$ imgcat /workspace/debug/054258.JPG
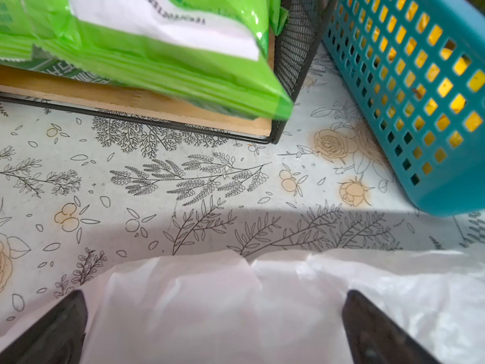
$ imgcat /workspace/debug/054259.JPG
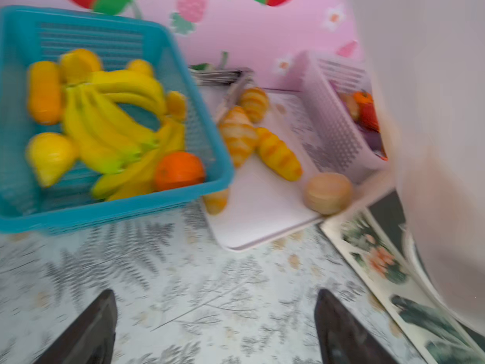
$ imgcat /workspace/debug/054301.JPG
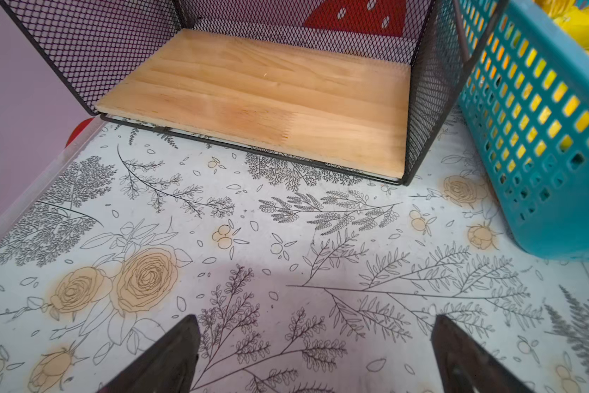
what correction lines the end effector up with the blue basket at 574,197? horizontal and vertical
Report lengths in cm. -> 13.2cm right and 3.2cm up to line up with the blue basket at 574,197.
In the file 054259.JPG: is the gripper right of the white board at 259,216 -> no
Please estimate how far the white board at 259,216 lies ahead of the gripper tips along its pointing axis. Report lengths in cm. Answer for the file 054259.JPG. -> The white board at 259,216 is 28.2cm ahead.
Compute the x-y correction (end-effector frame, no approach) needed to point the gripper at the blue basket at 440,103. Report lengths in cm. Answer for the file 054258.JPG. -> Slide 11.8cm right and 4.9cm up.
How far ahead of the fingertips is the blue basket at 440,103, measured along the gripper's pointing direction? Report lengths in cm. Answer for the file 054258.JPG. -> 6.9cm forward.
